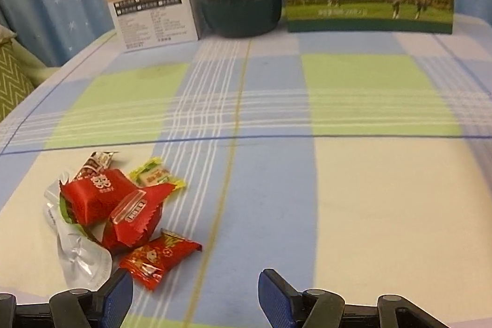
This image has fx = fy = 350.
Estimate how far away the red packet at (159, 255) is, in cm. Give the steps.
Physical span ≈ 2.3 cm
Edge pixels: (148, 242), (171, 269)
Span in pixels = √((171 − 148)² + (269 − 242)²) = 35 px
Distance from the camera = focal length × physical span / span in pixels = 350 × 2.3 / 35 = 23.0 cm
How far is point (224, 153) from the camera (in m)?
0.304
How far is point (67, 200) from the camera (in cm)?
26.0
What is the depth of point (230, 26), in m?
0.484
